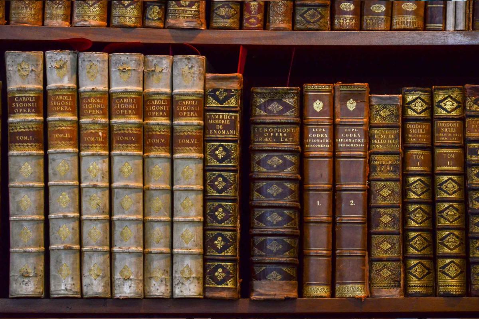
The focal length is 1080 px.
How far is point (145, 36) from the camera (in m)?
1.80
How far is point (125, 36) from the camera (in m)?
1.80
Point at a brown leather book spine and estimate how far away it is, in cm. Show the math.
Position in the image: (317, 189)
Opposite edges: (317, 296), (318, 84)
Span in pixels = sqrt((318 - 317)^2 + (296 - 84)^2) = 212 px
Real span ≈ 35.7 cm
Distance from the camera = focal length * real span / span in pixels = 1080 * 35.7 / 212 = 181.9 cm
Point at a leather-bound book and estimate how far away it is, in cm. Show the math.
Position in the image: (93, 174)
Opposite edges: (91, 52), (95, 297)
Span in pixels = sqrt((95 - 91)^2 + (297 - 52)^2) = 245 px
Real span ≈ 40.4 cm
Distance from the camera = focal length * real span / span in pixels = 1080 * 40.4 / 245 = 178.1 cm
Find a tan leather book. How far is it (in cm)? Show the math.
Position in the image: (26, 173)
Opposite edges: (24, 53), (28, 296)
Span in pixels = sqrt((28 - 24)^2 + (296 - 53)^2) = 243 px
Real span ≈ 40.2 cm
Distance from the camera = focal length * real span / span in pixels = 1080 * 40.2 / 243 = 178.7 cm
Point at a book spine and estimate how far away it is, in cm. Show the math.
Position in the image: (62, 173)
Opposite edges: (60, 50), (66, 295)
Span in pixels = sqrt((66 - 60)^2 + (295 - 50)^2) = 245 px
Real span ≈ 40.4 cm
Distance from the camera = focal length * real span / span in pixels = 1080 * 40.4 / 245 = 178.1 cm
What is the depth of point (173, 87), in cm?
178.7
